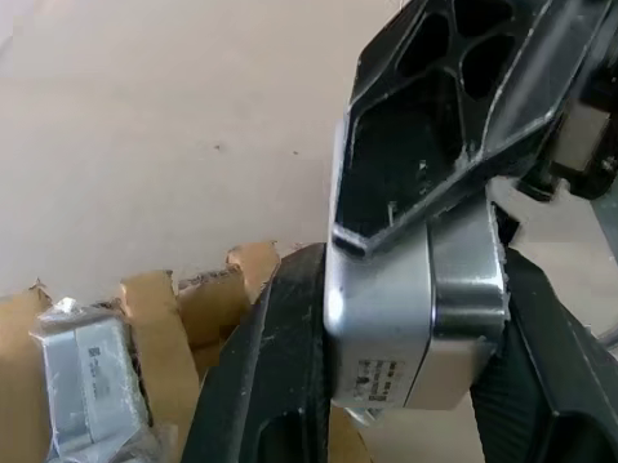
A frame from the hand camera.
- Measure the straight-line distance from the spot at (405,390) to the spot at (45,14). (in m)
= 0.367
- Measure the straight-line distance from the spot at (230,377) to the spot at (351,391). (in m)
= 0.022
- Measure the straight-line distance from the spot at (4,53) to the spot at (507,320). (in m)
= 0.342
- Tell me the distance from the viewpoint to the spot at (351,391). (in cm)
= 7.7
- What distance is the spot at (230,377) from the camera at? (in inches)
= 2.5
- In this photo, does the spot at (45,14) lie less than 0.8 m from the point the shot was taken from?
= Yes.
